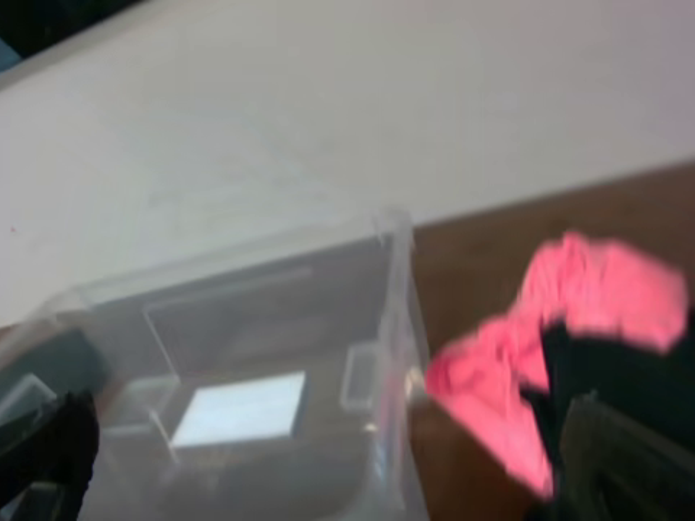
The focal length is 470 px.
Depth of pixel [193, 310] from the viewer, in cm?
46.4 cm
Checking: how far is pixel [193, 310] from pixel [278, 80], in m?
0.287 m
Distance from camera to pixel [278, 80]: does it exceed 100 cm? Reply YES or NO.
NO
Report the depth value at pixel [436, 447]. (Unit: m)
0.336 m
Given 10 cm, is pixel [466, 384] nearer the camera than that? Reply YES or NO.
NO
